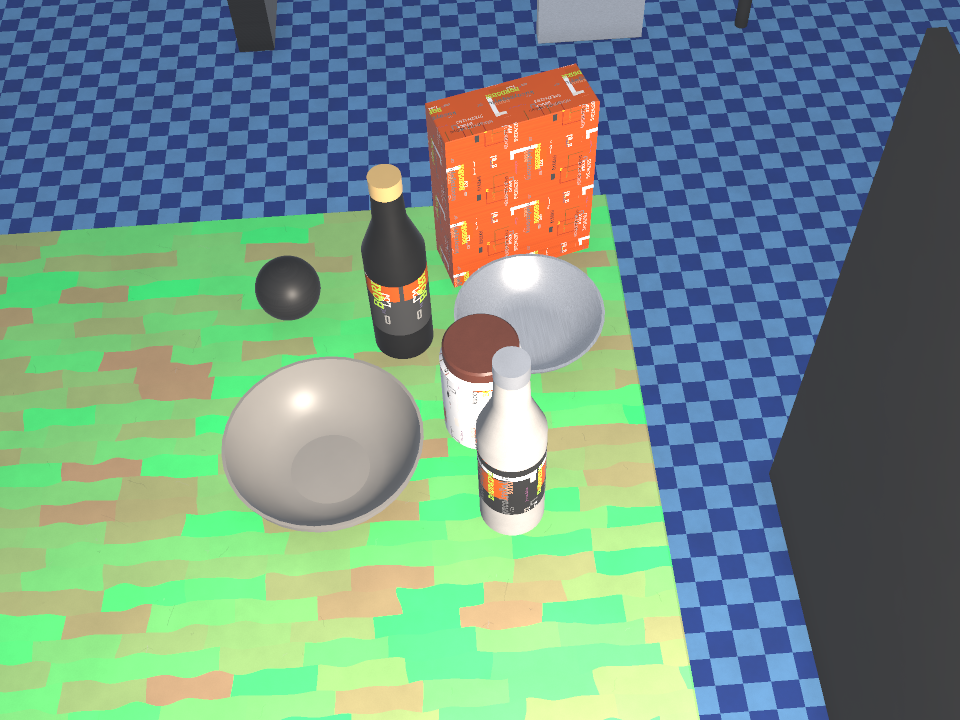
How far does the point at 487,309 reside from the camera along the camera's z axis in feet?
3.94

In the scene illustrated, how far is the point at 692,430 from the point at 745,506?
0.520ft

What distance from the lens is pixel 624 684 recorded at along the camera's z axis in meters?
0.98

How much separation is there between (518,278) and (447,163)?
177 mm

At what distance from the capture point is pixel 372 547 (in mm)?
1058

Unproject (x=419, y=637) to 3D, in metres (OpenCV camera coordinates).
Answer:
(-0.052, 0.240, 1.007)

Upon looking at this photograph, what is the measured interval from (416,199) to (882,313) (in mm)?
1116

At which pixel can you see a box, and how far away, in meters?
(513,169), 1.120 meters

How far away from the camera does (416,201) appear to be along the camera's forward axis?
2245mm

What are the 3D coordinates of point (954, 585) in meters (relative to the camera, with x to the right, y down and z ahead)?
(0.483, 0.230, 1.185)

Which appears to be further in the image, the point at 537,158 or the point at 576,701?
the point at 537,158

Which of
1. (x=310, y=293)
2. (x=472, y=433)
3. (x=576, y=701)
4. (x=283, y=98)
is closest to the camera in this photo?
(x=576, y=701)

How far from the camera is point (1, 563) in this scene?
3.469ft

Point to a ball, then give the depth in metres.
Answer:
[287, 288], 1.161 metres

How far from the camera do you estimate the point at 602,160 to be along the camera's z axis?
229.7cm

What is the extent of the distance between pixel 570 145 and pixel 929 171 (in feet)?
1.22

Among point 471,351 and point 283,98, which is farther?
point 283,98

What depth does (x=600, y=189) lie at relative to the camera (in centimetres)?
225.1

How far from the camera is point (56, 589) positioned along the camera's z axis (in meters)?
1.04
